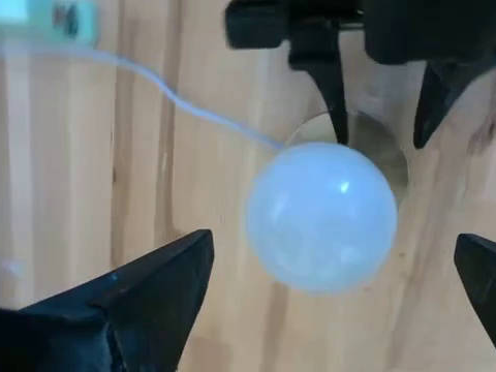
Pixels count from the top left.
If the pale green switch at (54, 21) and the bulb at (308, 251) exchange spots in this image, where does the bulb at (308, 251) sit relative to the pale green switch at (54, 21), left or right? Left.
Sweeping your eyes across this photo in one direction, from which side, left or right, should you start so that the pale green switch at (54, 21) is seen before the bulb at (308, 251)? Left.
Sweeping your gaze up the frame from its lower edge, which would you notice first, the pale green switch at (54, 21) or the bulb at (308, 251)? The bulb.
If your eyes travel up the frame, which of the pale green switch at (54, 21) or the bulb at (308, 251) is the final one they meet? The pale green switch.
